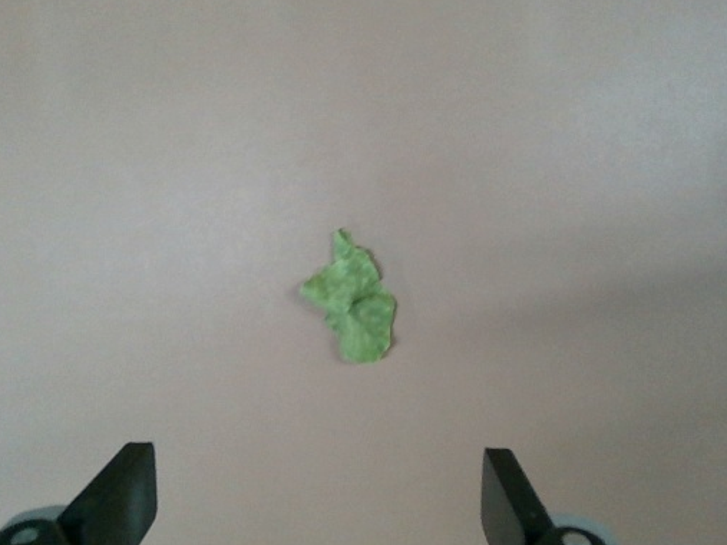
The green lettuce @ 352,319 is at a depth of 0.593 meters.
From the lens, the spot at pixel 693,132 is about 0.569 meters away.
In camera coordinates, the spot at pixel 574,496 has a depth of 0.604 meters.
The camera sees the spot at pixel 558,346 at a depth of 0.593 meters.
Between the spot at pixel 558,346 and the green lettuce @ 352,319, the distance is 0.221 meters.
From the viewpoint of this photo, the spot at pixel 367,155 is 0.587 meters away.
